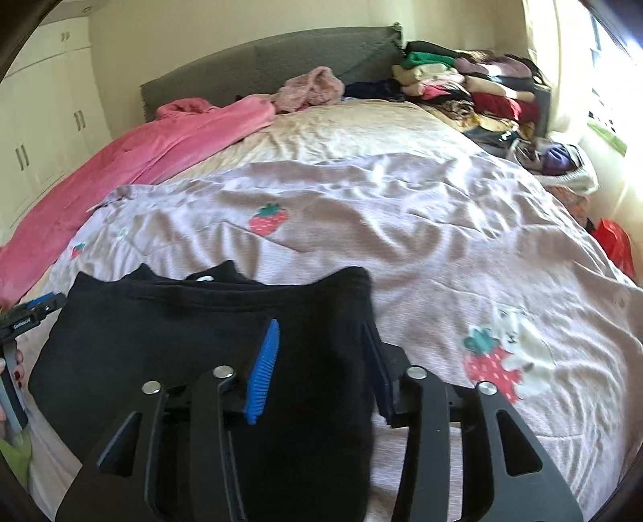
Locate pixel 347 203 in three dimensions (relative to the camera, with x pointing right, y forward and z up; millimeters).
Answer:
(32, 282, 71)

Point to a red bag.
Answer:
(615, 241)

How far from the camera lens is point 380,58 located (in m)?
1.271

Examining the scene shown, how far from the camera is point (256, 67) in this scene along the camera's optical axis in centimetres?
135.5

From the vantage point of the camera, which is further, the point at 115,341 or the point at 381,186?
the point at 381,186

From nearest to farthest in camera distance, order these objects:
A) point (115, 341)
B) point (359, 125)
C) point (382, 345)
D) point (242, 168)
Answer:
point (382, 345) → point (115, 341) → point (242, 168) → point (359, 125)

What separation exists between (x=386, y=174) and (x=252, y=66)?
175.1 cm

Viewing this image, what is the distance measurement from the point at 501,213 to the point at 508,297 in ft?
0.489

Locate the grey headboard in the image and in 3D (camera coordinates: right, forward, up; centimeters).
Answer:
[261,60], at (-43.3, 132.7, 150.8)

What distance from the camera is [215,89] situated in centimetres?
143.4

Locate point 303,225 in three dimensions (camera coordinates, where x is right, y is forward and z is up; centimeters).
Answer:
(-2.0, 29.0, 4.6)

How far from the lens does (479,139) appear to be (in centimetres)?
106.2

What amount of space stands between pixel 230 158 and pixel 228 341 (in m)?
0.644

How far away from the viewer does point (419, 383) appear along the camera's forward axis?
0.069m

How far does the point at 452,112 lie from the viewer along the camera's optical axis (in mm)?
1011

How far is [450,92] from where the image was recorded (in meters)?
0.992

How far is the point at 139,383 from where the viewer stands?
151 mm

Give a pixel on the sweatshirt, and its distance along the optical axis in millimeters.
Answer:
[160, 341], 185 millimeters

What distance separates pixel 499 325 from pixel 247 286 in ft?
0.755

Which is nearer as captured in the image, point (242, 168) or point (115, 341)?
point (115, 341)
